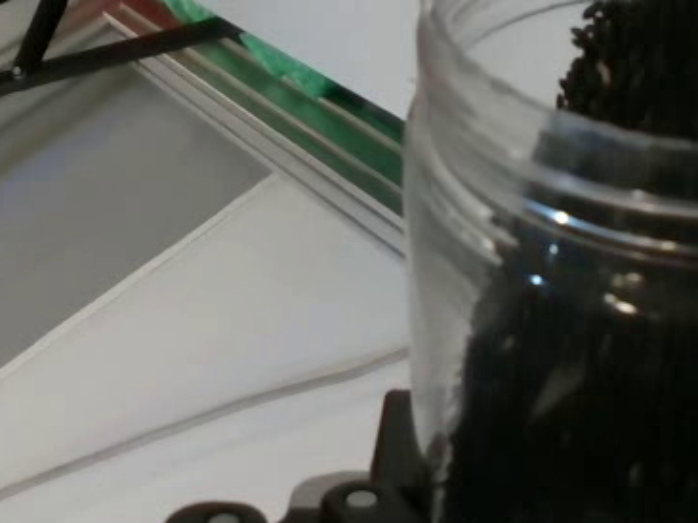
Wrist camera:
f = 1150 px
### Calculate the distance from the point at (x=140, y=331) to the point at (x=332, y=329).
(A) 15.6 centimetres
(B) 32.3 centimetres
(A)

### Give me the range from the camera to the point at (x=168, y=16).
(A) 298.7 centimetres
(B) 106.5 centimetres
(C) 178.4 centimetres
(B)

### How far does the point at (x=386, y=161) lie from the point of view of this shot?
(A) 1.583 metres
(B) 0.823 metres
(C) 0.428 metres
(B)

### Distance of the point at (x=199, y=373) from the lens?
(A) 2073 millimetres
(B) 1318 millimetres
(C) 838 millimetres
(C)

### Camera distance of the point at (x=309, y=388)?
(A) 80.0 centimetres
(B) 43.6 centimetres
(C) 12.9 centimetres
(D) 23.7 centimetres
(A)

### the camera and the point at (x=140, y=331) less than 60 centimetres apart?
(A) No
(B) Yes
(A)

